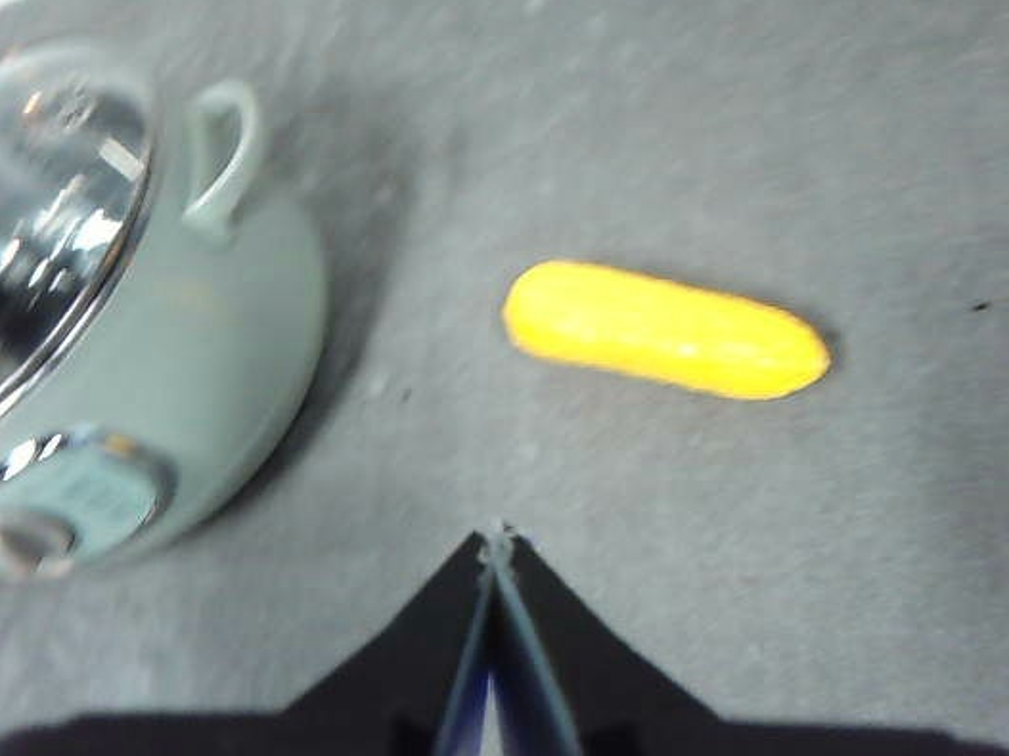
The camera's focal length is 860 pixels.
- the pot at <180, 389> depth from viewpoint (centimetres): 36.3
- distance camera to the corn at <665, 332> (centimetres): 33.7
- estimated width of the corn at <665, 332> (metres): 0.041
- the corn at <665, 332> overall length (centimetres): 13.4
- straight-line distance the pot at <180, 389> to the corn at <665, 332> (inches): 7.9
